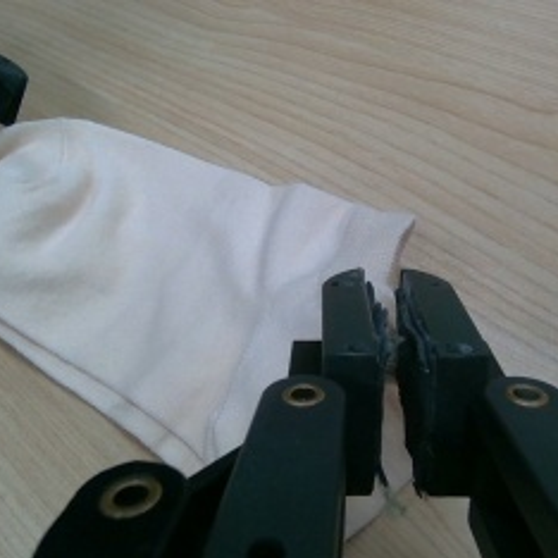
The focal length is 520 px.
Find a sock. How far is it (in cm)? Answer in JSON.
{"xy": [141, 263], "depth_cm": 17.5}
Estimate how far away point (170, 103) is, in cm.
22.3
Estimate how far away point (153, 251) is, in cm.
17.6
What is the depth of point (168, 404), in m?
0.15
